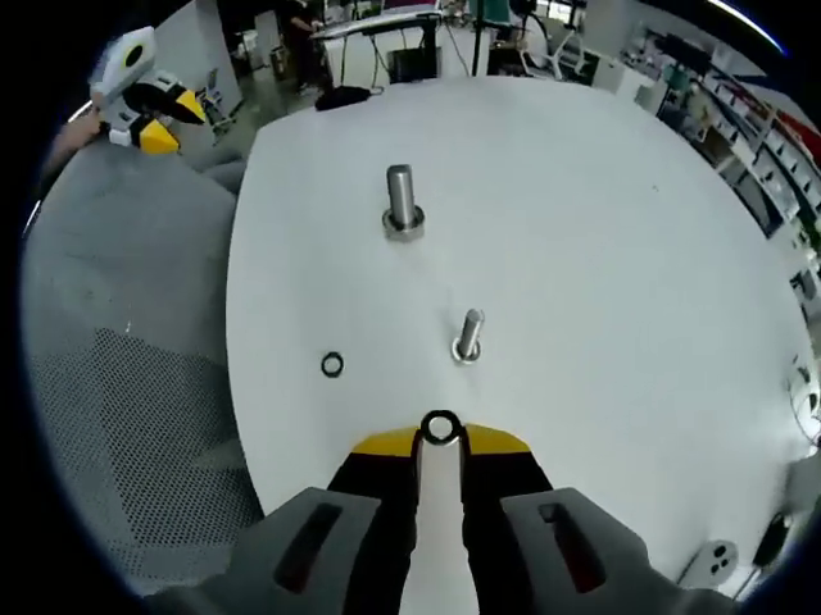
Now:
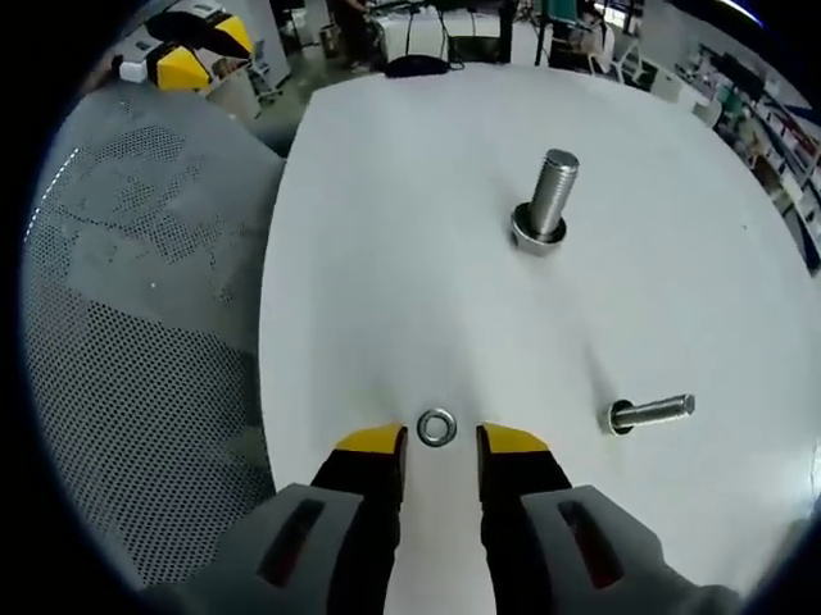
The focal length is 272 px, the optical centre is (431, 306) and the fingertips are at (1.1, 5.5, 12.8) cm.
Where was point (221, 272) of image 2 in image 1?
[192, 296]
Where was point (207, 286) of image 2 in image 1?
[183, 309]
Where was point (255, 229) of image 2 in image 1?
[218, 260]
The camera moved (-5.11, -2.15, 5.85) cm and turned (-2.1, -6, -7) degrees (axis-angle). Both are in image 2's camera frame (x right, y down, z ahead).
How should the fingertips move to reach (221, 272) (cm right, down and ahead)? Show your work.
Match in image 1: (192, 296)
Lens distortion: too large to triangulate
Estimated depth ≈ 18.1 cm
Right of the camera ≈ -18.1 cm
Down from the camera ≈ -3.0 cm
Offset = (right, down, depth) − fingertips = (-18.1, -3.0, 18.1) − (1.1, 5.5, 12.8) = (-19.2, -8.5, 5.3) cm
Between the fingers? no
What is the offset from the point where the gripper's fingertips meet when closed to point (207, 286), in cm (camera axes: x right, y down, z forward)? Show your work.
Match in image 1: (183, 309)
Lens distortion: too large to triangulate
Estimated depth ≈ 17.2 cm
Right of the camera ≈ -19.0 cm
Down from the camera ≈ -1.7 cm
Offset = (right, down, depth) − fingertips = (-19.0, -1.7, 17.2) − (1.1, 5.5, 12.8) = (-20.1, -7.2, 4.4) cm
Between the fingers? no
